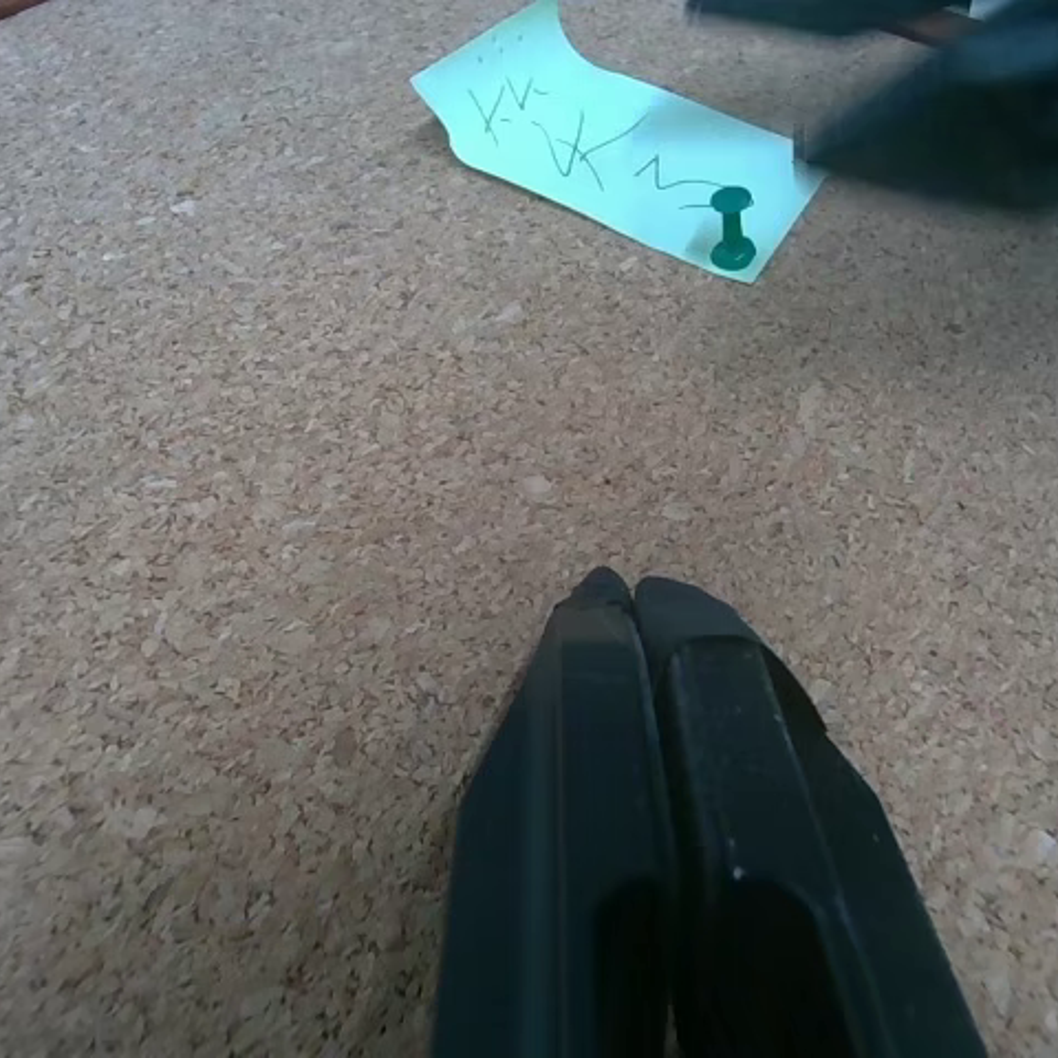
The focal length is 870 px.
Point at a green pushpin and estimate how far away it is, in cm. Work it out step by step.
Pixel: (737, 228)
Endpoints: (731, 186), (734, 269)
Size in the image = sqrt((734 - 731)^2 + (269 - 186)^2) = 83 px
Actual size ≈ 1.4 cm
Depth = focal length * actual size / size in the image = 870 * 1.4 / 83 = 14.7 cm
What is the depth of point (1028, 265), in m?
0.16
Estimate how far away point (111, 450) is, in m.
0.12
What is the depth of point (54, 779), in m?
0.09
